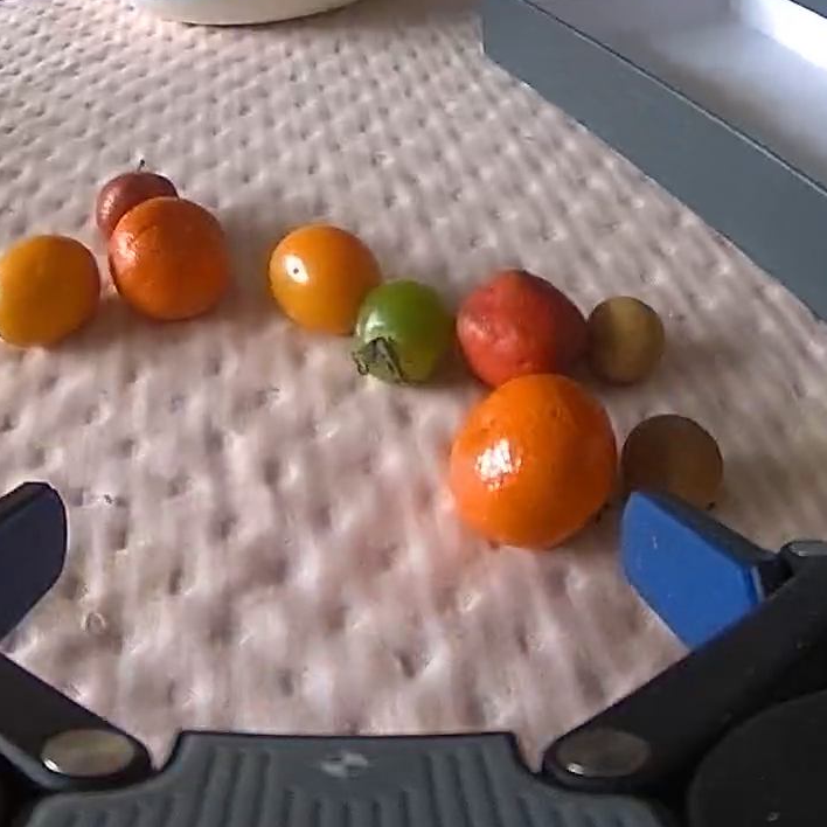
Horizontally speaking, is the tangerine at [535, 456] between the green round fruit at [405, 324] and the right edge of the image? yes
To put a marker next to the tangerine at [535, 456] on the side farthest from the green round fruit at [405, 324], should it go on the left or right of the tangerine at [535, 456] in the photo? right
